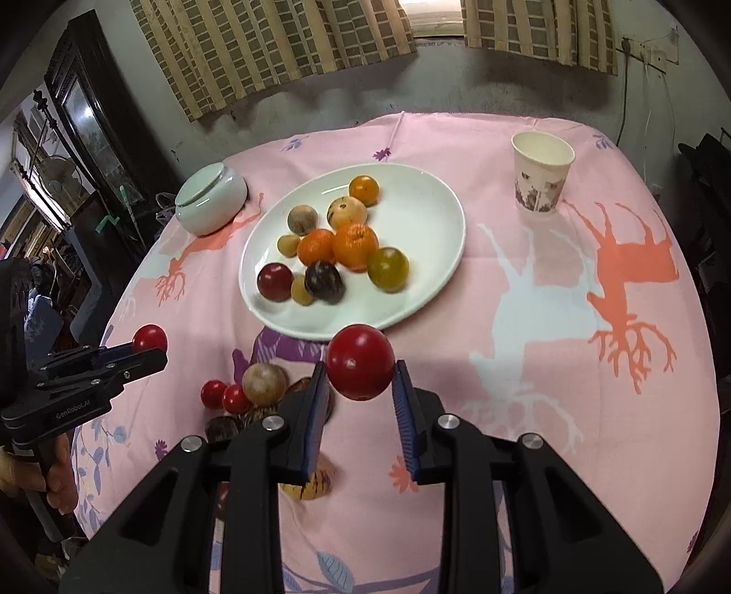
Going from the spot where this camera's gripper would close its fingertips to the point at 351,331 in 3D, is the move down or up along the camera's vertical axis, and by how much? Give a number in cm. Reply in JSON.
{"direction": "up", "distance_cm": 2.3}

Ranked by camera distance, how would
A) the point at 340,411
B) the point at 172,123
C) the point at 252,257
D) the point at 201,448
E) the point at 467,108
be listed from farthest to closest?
the point at 172,123 > the point at 467,108 > the point at 252,257 > the point at 340,411 > the point at 201,448

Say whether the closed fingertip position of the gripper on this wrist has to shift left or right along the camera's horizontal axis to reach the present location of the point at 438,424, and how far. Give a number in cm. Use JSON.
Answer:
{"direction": "right", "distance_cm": 2.1}

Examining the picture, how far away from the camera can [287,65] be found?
0.61 meters

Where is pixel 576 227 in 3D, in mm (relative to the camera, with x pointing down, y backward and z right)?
(-80, -243, 242)

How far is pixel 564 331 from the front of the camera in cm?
19.8

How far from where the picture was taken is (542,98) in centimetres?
60.0

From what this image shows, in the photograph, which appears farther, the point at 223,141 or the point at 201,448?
the point at 223,141

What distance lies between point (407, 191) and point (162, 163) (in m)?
1.49

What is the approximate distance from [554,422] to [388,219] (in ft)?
0.90

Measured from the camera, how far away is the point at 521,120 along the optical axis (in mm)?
372

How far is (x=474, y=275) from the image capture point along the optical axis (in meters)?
0.26

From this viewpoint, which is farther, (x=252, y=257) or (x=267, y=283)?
(x=252, y=257)

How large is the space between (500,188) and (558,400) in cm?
25.8

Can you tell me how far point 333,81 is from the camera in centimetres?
75.2

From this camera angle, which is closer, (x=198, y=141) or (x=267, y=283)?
(x=267, y=283)

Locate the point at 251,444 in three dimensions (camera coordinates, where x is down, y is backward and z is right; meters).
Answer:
(0.040, -0.065, -0.030)

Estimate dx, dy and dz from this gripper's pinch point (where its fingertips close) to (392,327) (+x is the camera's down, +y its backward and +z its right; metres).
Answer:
(-0.011, -0.124, 0.026)

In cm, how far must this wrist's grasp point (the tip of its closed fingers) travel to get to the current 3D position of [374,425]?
10.5

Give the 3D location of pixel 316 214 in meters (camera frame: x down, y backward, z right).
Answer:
(-0.106, -0.339, -0.058)

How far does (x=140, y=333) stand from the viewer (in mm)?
168

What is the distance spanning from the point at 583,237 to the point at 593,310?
0.10 m

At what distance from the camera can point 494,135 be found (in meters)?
0.36

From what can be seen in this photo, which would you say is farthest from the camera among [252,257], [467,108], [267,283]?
[467,108]

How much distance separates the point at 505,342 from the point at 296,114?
1072 mm

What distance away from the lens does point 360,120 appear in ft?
2.88

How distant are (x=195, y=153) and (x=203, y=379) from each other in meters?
1.33
